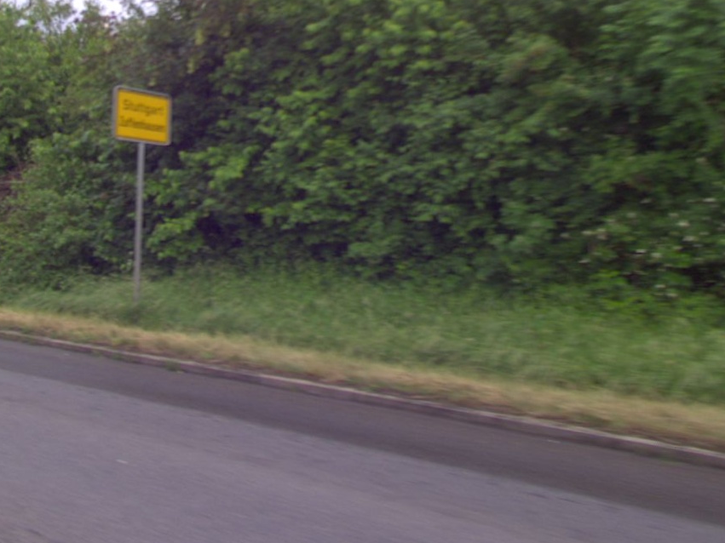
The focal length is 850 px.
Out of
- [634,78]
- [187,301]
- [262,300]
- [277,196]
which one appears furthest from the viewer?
[277,196]

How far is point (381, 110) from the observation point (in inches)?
478

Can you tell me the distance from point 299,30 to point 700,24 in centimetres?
554

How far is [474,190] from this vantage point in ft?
38.1

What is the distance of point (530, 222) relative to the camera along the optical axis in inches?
425

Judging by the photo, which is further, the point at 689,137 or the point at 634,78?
the point at 689,137

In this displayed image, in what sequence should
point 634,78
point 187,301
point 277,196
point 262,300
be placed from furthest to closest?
point 277,196 > point 262,300 > point 187,301 > point 634,78

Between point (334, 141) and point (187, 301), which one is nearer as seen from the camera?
point (187, 301)

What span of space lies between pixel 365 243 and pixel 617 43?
4590 mm

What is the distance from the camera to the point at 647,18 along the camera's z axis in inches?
397

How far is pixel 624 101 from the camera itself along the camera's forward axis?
1093 centimetres

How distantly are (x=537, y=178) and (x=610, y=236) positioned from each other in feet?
3.45

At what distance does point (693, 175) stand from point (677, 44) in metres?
1.65

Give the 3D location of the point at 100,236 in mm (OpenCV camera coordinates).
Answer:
(-4112, -501, 12975)

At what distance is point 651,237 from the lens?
1041cm

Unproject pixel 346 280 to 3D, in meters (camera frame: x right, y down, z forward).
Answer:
(-0.24, 0.11, 11.49)

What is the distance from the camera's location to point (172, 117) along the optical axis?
431 inches

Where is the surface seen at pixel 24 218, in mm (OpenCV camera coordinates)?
(-5990, -869, 14354)

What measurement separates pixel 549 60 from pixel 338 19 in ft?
9.15

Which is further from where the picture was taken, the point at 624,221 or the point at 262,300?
the point at 262,300

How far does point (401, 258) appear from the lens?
12.2 meters

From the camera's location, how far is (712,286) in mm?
10120

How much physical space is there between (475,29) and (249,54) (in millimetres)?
3245
